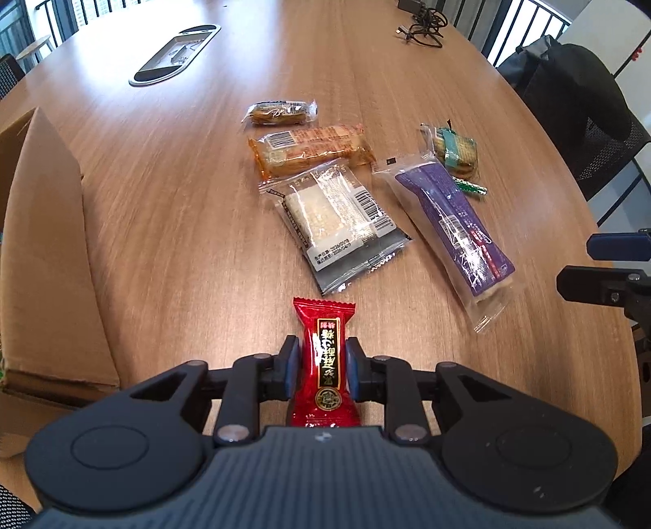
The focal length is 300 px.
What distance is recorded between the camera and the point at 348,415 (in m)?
0.138

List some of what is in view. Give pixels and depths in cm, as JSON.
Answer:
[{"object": "brown wooden table", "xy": [171, 195], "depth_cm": 21.4}, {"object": "dark brown snack", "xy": [281, 114], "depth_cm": 25.0}]

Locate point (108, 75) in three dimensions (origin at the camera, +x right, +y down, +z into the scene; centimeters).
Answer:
(-34.2, -31.5, 31.4)

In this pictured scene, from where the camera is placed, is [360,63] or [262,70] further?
[360,63]

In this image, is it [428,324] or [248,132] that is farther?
[248,132]

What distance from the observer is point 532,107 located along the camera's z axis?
473mm

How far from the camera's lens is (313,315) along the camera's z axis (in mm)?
161

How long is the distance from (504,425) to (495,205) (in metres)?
0.250

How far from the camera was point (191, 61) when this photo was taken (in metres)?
0.327

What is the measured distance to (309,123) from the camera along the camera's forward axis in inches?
10.57

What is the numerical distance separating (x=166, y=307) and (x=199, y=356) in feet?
0.131

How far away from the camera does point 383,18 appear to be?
49.2cm

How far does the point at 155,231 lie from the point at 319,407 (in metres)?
0.167

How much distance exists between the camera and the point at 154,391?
0.077 meters

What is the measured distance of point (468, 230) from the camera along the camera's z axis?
0.634 ft

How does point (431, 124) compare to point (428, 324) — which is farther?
point (431, 124)

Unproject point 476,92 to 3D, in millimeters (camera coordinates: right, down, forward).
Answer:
(238, -278, 364)

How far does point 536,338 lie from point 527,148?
27.1 centimetres
